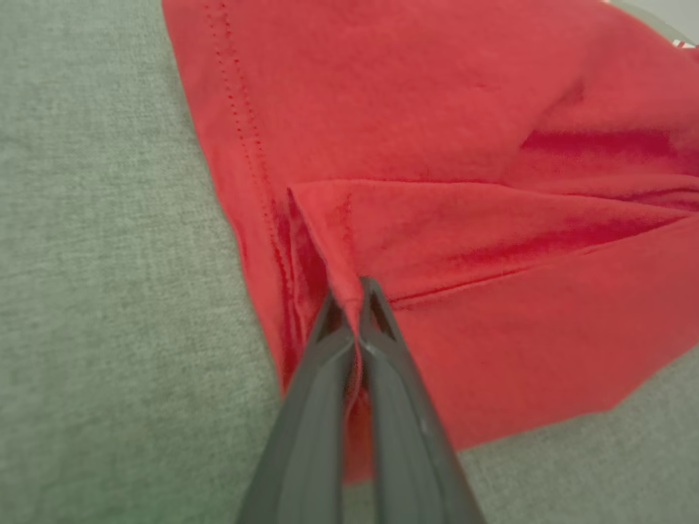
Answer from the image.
camera range to point [619, 126] - 14.7cm
point [37, 202] z-depth - 9.2cm
nearer the camera, point [79, 244] or point [457, 32] - point [79, 244]
point [562, 228] z distance from camera - 13.3cm
